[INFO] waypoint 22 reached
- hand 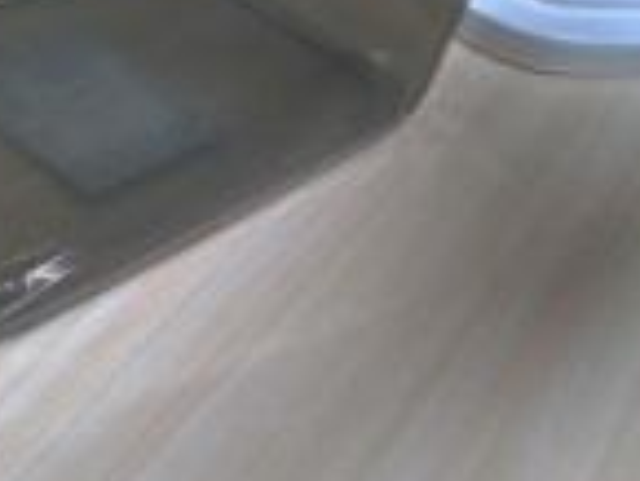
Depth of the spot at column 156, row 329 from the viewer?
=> 8.7 inches
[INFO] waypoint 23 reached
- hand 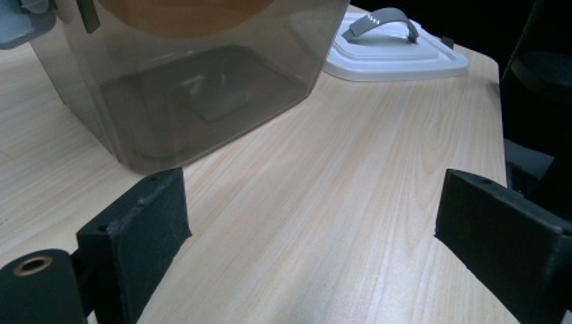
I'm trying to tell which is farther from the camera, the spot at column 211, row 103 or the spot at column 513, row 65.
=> The spot at column 513, row 65
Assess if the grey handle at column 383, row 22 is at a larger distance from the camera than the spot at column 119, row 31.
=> Yes
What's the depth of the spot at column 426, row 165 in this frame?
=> 10.1 inches
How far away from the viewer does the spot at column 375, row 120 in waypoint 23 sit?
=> 11.4 inches
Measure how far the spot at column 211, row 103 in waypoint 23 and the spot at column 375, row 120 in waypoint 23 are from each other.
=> 6.7 inches
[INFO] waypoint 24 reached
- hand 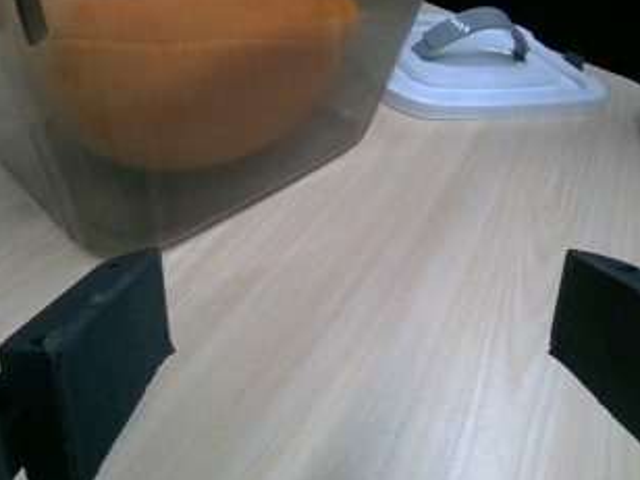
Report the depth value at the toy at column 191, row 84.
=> 6.1 inches
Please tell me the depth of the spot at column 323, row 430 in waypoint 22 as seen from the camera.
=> 8.2 inches
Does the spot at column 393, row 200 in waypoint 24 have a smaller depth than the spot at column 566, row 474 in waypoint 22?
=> No
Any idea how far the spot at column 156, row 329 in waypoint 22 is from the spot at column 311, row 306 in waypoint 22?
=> 1.5 inches
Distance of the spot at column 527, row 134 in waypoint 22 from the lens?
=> 12.3 inches
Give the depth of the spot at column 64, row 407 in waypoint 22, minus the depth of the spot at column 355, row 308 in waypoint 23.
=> 1.5 inches
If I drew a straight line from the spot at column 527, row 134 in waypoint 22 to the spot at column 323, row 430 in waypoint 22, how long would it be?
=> 5.7 inches
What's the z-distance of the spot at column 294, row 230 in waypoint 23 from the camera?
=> 7.5 inches
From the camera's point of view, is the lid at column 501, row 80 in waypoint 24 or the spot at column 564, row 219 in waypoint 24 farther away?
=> The lid at column 501, row 80 in waypoint 24
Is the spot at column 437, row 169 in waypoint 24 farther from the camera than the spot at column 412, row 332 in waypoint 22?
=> Yes
